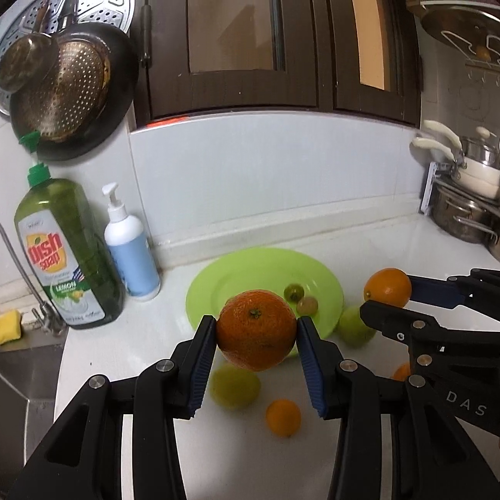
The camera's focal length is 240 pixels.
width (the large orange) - 1.5 inches
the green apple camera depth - 9.6 inches
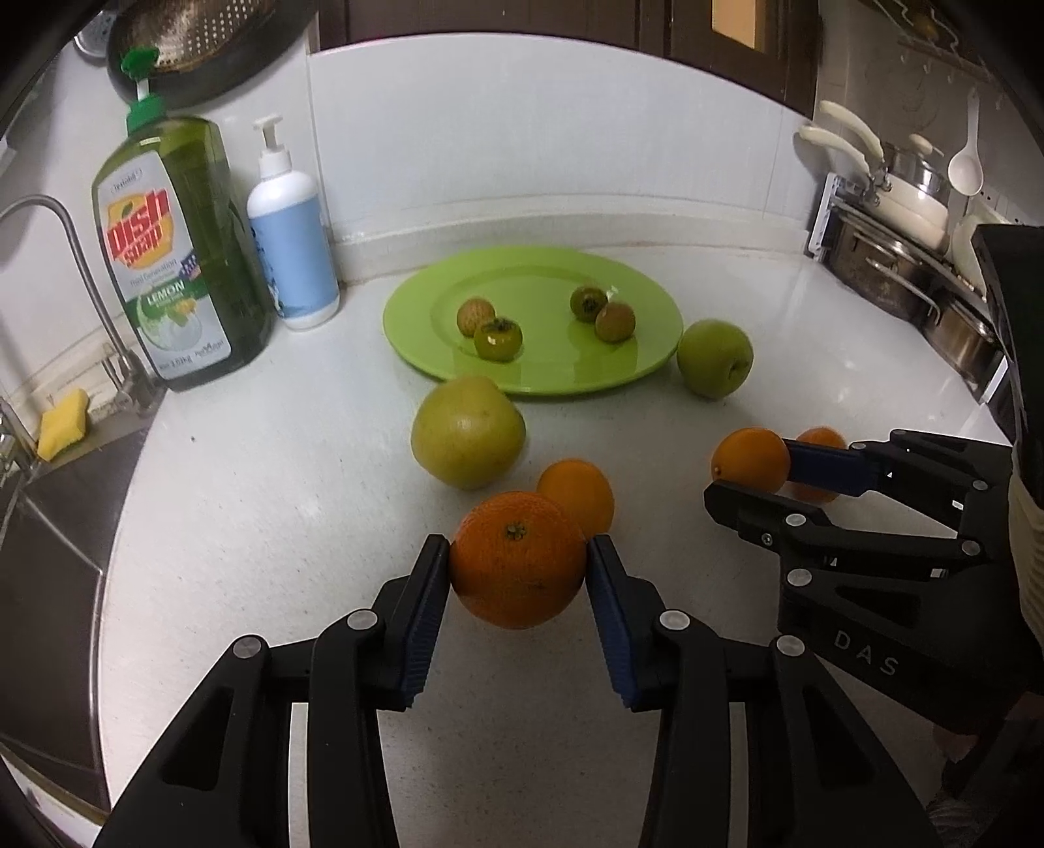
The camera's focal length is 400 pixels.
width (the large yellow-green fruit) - 1.9 inches
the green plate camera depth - 9.5 inches
